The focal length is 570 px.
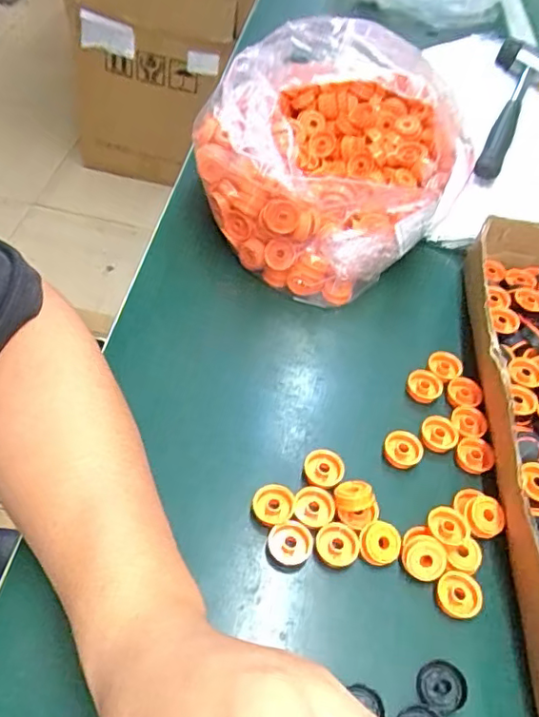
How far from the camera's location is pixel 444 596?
33.3 cm

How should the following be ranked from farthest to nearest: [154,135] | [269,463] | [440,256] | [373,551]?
[154,135], [440,256], [269,463], [373,551]

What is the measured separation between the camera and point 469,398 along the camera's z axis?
1.380ft

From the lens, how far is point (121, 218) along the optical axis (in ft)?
5.580

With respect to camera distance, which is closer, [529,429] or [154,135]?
[529,429]

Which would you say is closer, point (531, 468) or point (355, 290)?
point (531, 468)

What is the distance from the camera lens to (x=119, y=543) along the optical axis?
262 millimetres

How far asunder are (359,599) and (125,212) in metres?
1.561

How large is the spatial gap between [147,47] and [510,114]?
1304 millimetres

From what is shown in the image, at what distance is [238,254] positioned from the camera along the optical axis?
1.596 ft

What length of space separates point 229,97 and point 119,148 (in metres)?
1.554

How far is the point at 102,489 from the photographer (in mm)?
280

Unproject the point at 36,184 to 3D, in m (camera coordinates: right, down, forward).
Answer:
(-0.812, -0.610, 1.985)

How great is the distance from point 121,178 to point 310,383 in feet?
5.227

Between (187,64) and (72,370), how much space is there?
1521mm

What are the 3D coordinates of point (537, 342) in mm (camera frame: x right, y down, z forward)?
(203, -12, 431)

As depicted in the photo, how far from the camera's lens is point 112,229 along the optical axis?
170.7 cm

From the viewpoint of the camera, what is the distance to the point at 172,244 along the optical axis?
20.07 inches

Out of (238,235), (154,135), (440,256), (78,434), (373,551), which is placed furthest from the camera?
(154,135)

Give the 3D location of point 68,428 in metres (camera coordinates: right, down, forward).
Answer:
(-0.106, 0.037, 0.299)

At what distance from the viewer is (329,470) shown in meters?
0.376

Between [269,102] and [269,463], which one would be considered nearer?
[269,463]

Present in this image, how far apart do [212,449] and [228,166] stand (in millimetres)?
232
